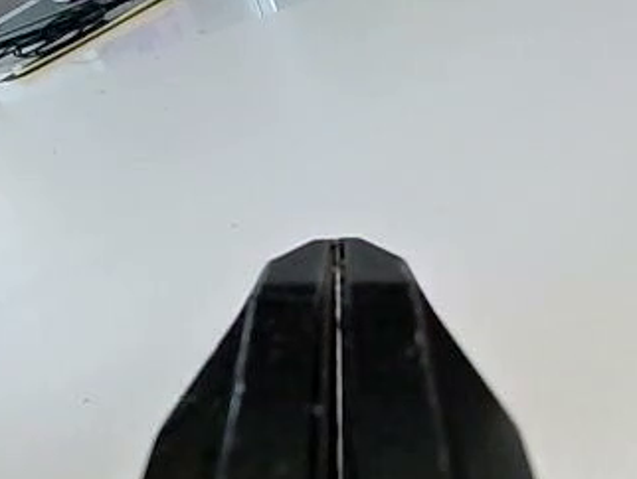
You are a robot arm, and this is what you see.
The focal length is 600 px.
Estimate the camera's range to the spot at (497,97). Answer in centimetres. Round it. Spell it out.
twenty centimetres

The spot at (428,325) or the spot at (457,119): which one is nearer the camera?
the spot at (428,325)

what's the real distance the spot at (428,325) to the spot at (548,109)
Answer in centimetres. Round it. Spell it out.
thirteen centimetres

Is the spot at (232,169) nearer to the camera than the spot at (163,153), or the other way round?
the spot at (232,169)

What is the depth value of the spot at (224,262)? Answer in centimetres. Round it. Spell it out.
seventeen centimetres

